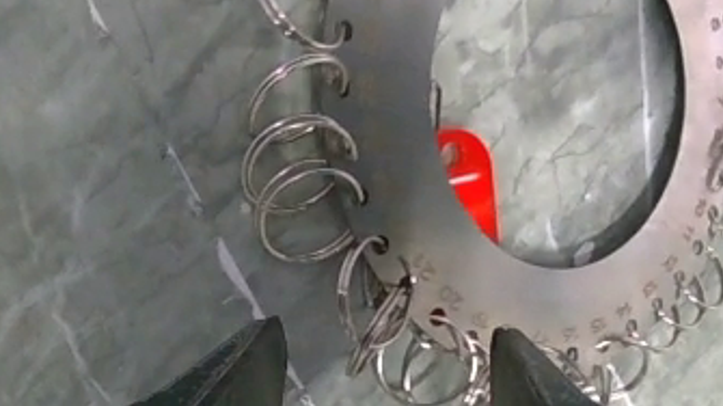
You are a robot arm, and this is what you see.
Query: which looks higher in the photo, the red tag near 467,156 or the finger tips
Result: the red tag near 467,156
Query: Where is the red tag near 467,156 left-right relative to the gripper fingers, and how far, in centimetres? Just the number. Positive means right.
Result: +1.6
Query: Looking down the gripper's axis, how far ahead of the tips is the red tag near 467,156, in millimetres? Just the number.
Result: 58
